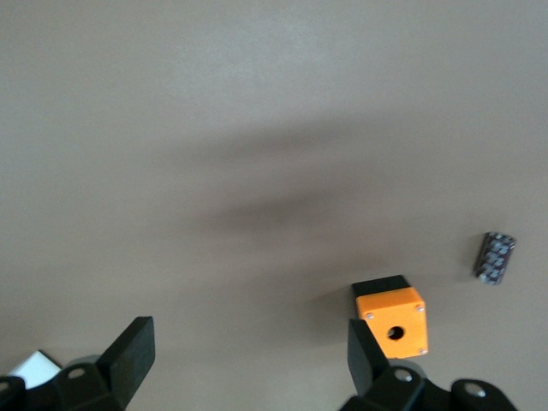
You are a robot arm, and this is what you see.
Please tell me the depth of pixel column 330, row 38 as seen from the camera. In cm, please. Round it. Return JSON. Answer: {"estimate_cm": 35}
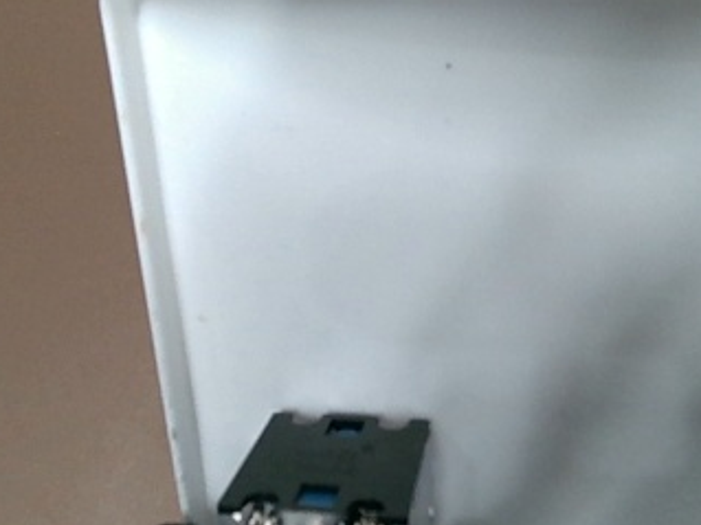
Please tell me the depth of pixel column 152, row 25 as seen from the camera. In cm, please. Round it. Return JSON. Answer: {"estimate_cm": 15}
